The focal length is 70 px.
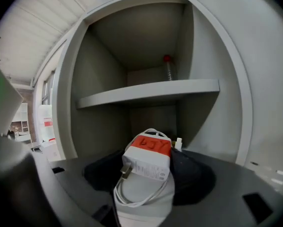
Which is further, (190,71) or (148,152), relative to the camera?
(190,71)

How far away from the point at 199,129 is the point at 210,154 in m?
0.068

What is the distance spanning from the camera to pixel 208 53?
8.5 cm

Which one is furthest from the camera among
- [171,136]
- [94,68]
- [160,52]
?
[171,136]

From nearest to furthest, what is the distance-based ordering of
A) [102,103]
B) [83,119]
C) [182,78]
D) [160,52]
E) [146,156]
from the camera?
[146,156] < [102,103] < [83,119] < [182,78] < [160,52]

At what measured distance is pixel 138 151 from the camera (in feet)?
0.277

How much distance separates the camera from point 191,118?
21.0 cm

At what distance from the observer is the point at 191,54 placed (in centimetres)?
14.5

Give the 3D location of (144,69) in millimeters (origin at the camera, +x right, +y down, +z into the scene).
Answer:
(17, -278, 436)

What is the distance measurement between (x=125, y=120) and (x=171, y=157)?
355 mm

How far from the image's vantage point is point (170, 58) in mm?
303

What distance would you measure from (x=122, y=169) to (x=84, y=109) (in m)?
0.167

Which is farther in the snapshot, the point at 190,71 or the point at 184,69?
the point at 184,69

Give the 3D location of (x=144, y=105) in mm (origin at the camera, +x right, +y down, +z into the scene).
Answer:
(16, -47, 459)

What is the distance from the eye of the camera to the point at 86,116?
171mm

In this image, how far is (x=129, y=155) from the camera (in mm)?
79

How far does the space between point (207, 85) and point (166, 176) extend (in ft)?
0.452

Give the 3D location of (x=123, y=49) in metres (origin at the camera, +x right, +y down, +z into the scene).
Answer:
(-0.080, -0.260, 0.251)

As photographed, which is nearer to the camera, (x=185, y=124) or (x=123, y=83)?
(x=185, y=124)

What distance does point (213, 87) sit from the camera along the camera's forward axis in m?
0.086

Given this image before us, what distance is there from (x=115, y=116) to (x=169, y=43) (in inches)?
14.85

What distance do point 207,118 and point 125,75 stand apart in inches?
18.27

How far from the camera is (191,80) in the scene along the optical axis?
0.307 feet
